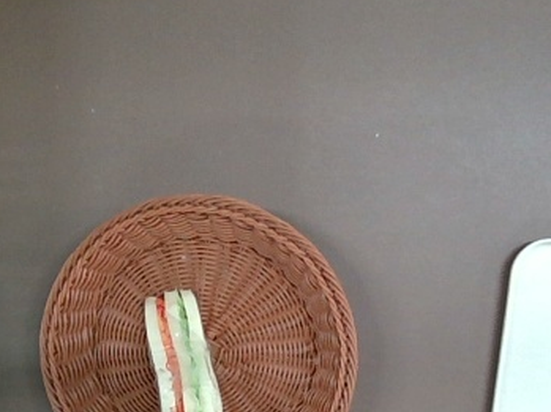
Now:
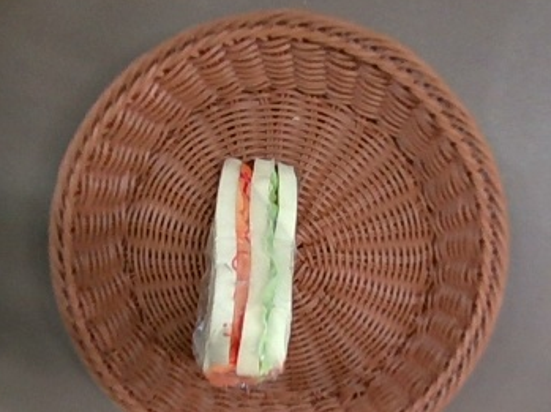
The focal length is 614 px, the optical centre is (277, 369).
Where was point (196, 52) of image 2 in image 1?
[103, 242]
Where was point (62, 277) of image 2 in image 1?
[61, 411]
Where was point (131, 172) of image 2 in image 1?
[87, 327]
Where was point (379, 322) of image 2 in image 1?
[288, 371]
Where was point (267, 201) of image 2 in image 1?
[179, 318]
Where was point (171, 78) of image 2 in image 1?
[93, 261]
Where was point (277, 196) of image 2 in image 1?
[185, 312]
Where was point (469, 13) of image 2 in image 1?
[272, 155]
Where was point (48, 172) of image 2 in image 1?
[32, 344]
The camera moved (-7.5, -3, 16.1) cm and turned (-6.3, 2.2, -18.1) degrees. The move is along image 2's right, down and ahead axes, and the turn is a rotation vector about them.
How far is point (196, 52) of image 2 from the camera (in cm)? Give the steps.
Same point in image 1: (103, 242)
Lens distortion: small
With the camera's turn undone = (103, 242) rotated by (6.3, -2.2, 18.1) degrees = (133, 115)
Parallax in x = 133 - 196 = -63 px
Pixels from centre = 133 - 277 = -144 px
Depth = (focal length * move right - pixels from centre * move ahead) / parallax = (614 * (-7.5) - (-144) * 16.1) / (-63) = (-4605 - (-2318.4)) / (-63) = -2286.6 / (-63) = 36.3 cm
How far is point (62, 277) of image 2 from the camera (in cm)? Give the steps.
Same point in image 1: (61, 411)
Lens distortion: small
With the camera's turn undone = (61, 411) rotated by (6.3, -2.2, 18.1) degrees = (42, 270)
Parallax in x = 42 - 62 = -20 px
Pixels from centre = 42 - 277 = -235 px
Depth = (focal length * move right - pixels from centre * move ahead) / parallax = (614 * (-7.5) - (-235) * 16.1) / (-20) = (-4605 - (-3783.5)) / (-20) = -821.5 / (-20) = 41.1 cm
